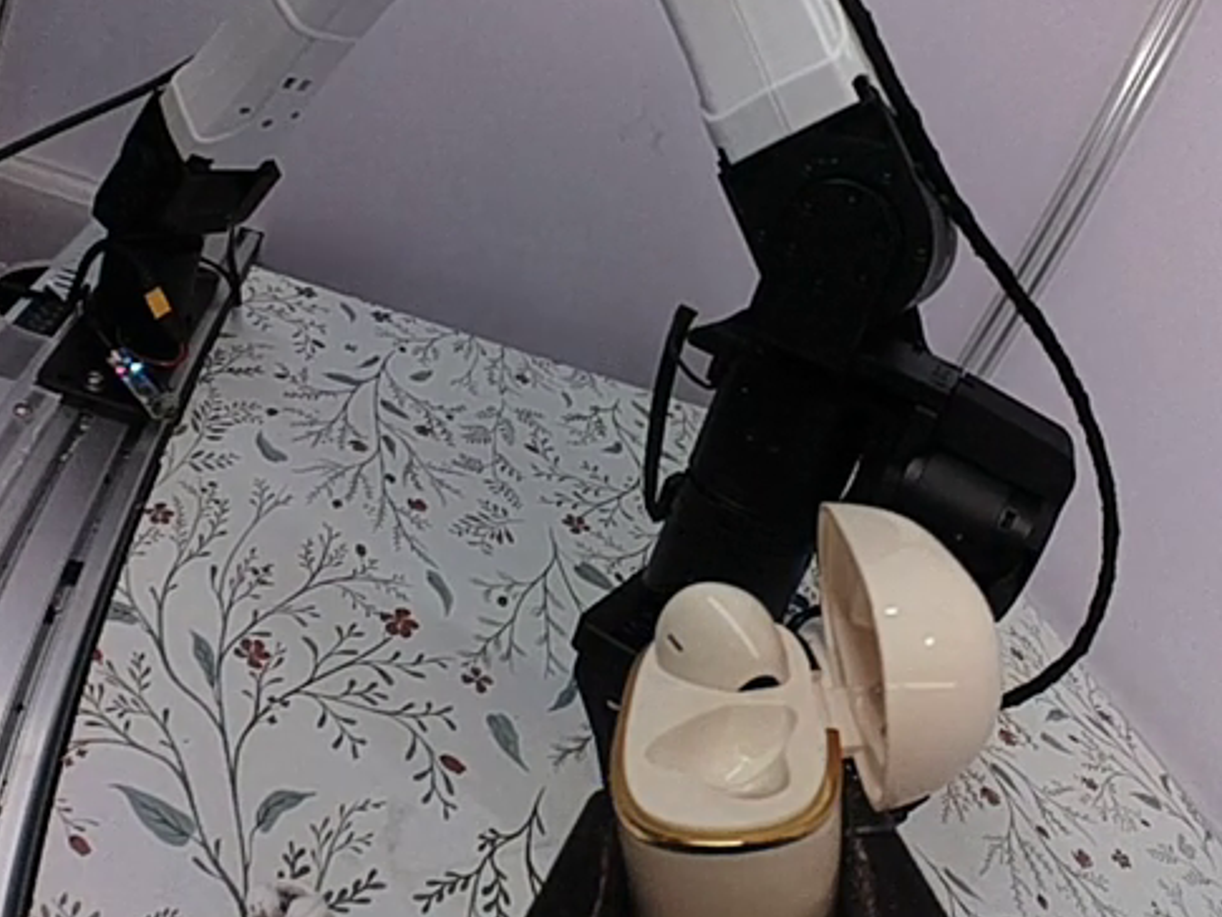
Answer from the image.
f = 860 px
Ignore everything else; how wide is the white oval earbud at (714, 628)?
1.4 cm

Find the distance between the charging case at (726, 777) and the white oval earbud at (714, 628).
2.2 cm

what depth is the white oval earbud at (714, 628) at
9.3 cm

